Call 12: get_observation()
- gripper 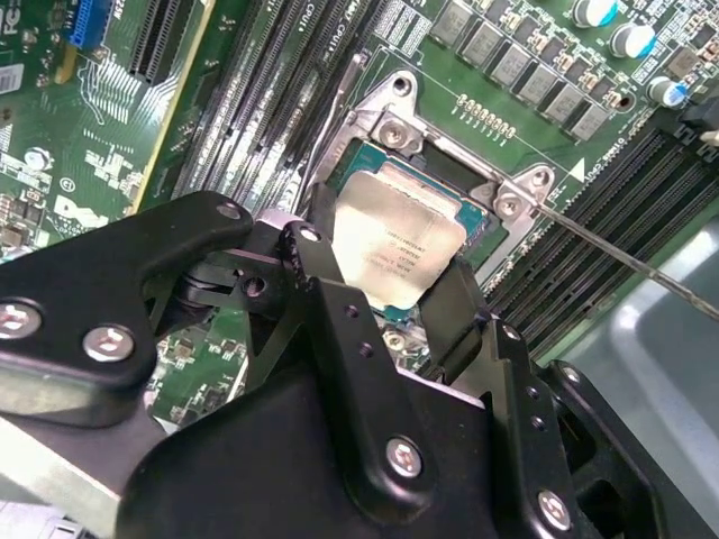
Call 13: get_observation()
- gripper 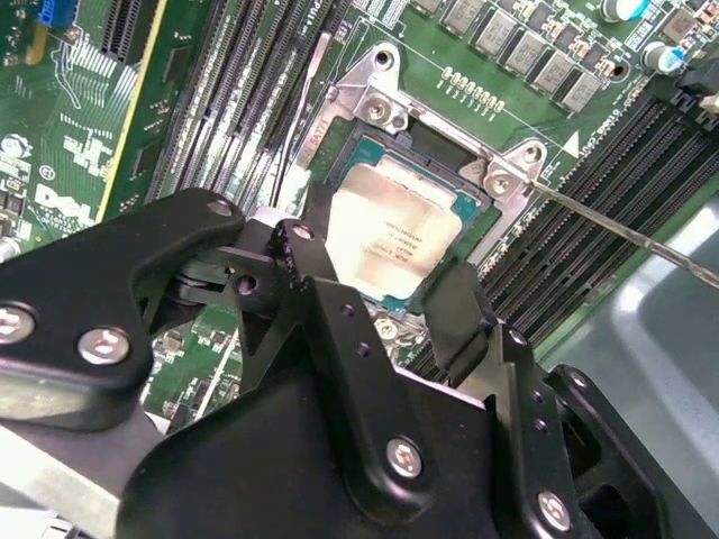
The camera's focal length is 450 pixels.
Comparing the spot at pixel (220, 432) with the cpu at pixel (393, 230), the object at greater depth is the cpu at pixel (393, 230).
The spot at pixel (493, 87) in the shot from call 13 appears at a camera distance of 0.134m.
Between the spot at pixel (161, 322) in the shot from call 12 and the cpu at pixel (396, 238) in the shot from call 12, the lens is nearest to the spot at pixel (161, 322) in the shot from call 12.
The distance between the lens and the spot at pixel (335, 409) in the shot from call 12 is 0.071m.
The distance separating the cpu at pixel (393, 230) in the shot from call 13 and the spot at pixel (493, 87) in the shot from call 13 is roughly 0.054m.
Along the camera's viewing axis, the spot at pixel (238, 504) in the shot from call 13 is 0.055m out.
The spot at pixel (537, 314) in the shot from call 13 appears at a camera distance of 0.176m.
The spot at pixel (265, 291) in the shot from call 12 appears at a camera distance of 0.109m.
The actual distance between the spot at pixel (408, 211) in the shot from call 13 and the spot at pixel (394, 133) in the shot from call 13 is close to 0.026m.
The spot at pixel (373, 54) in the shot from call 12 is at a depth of 0.132m.
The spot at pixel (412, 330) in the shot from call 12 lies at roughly 0.182m from the camera.
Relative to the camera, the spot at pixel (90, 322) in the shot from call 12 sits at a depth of 0.063m.
